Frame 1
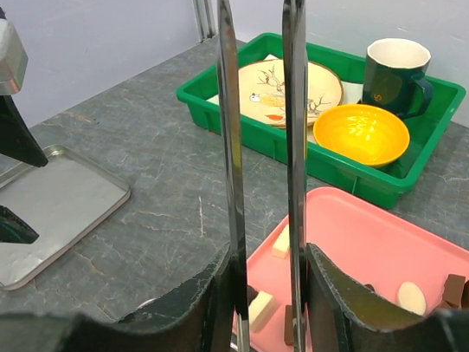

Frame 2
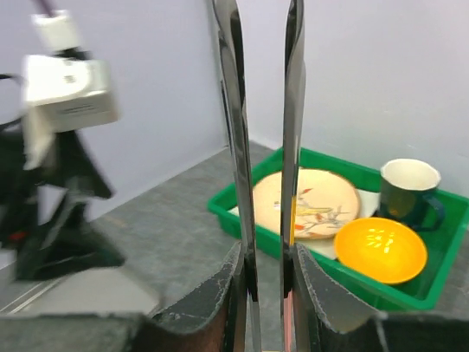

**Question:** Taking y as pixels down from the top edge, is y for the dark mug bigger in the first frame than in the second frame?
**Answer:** no

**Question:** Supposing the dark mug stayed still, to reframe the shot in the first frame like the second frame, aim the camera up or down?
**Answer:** up

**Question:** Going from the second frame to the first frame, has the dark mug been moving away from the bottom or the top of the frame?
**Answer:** the bottom

